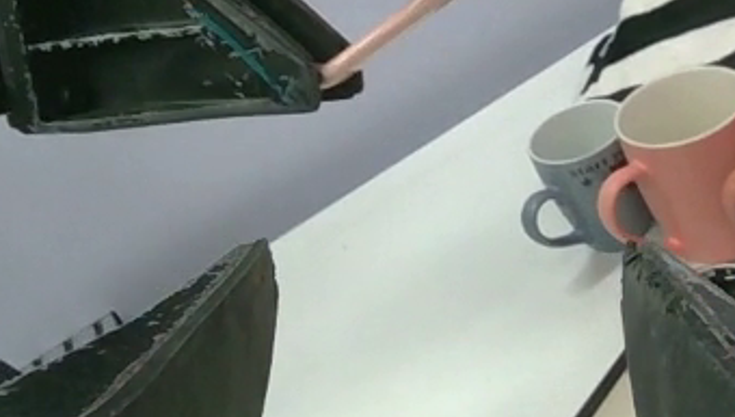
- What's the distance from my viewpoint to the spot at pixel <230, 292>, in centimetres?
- approx. 12.2 cm
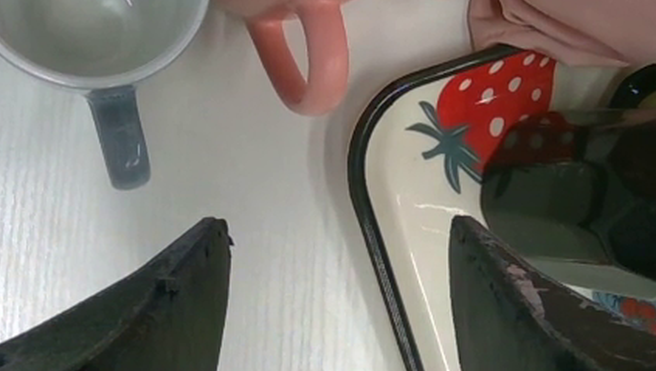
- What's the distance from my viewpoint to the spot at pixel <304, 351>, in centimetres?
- approx. 30.0 cm
